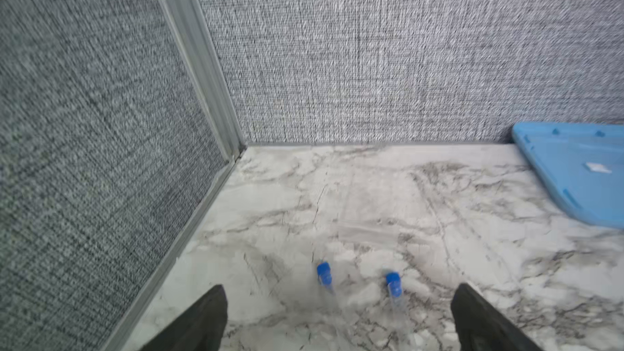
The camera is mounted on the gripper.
**Question:** Does the blue cap located at (392, 277) appear on the left or right relative to the tool tip? Tell me briefly.
**Answer:** Looks like right.

**Question:** Need depth of the blue cap located at (392, 277) from the camera. [cm] Tell me briefly.
**Answer:** Somewhere near 25.4 cm.

